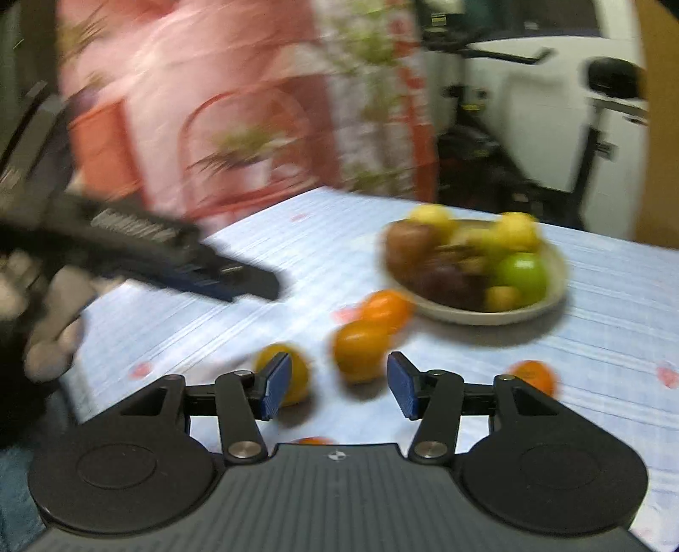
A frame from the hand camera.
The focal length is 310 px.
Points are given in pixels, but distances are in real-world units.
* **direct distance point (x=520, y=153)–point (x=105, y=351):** 1489 mm
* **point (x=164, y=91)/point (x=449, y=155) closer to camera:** point (x=164, y=91)
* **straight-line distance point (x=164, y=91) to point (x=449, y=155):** 1064 mm
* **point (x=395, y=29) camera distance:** 866 mm
